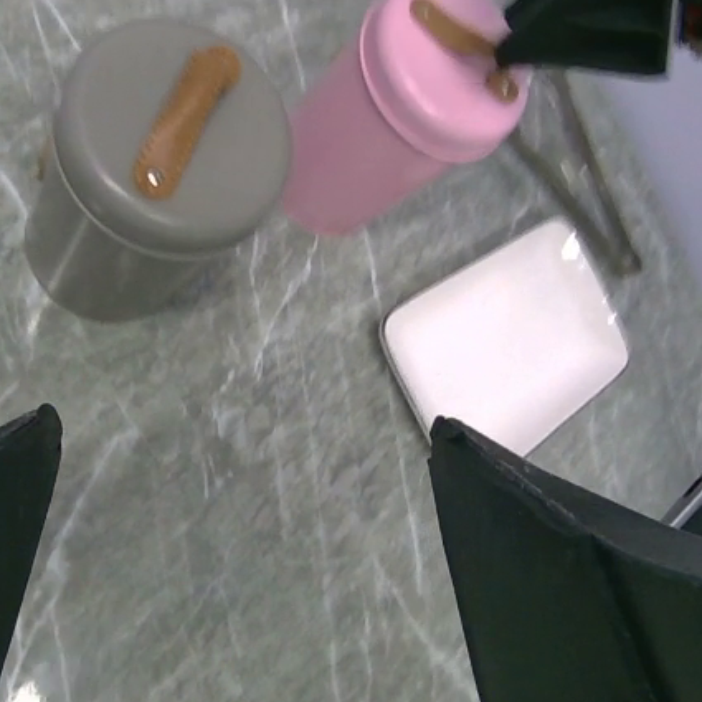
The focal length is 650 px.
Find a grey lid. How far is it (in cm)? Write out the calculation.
Position in the image: (123, 78)
Opposite edges: (61, 109), (287, 169)
Size in the image = √((287 - 61)² + (169 - 109)²) = 234 px
Real size ≈ 10.1 cm
Depth = focal length × real size / size in the image = 650 × 10.1 / 234 = 28.1 cm
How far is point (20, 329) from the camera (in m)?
0.39
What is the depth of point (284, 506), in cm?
44.3
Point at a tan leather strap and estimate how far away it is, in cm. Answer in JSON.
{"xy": [456, 37], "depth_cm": 36.4}
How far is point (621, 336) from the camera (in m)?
0.59
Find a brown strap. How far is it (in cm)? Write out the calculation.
Position in the image: (210, 75)
Opposite edges: (163, 108), (201, 130)
Size in the image = √((201 - 163)² + (130 - 108)²) = 44 px
Real size ≈ 1.8 cm
Depth = focal length × real size / size in the image = 650 × 1.8 / 44 = 26.6 cm
